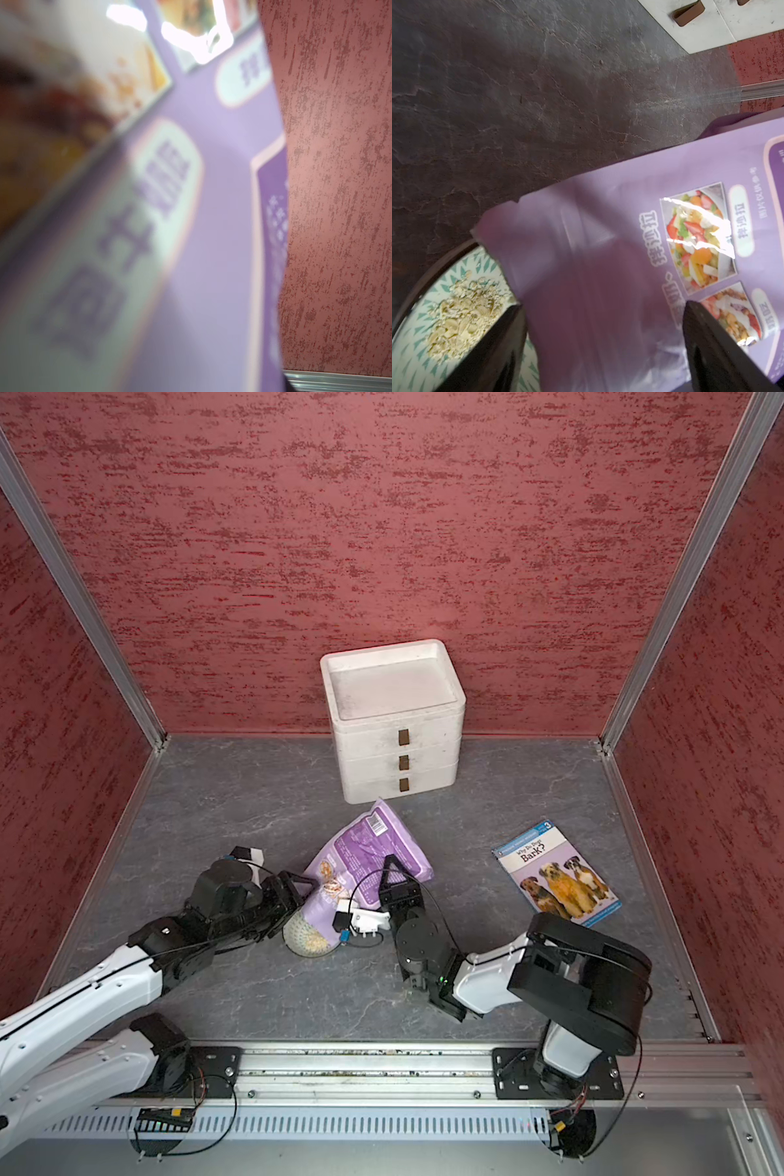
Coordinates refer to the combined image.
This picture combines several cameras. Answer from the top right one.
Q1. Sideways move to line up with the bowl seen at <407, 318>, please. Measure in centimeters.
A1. 7.8 centimeters to the left

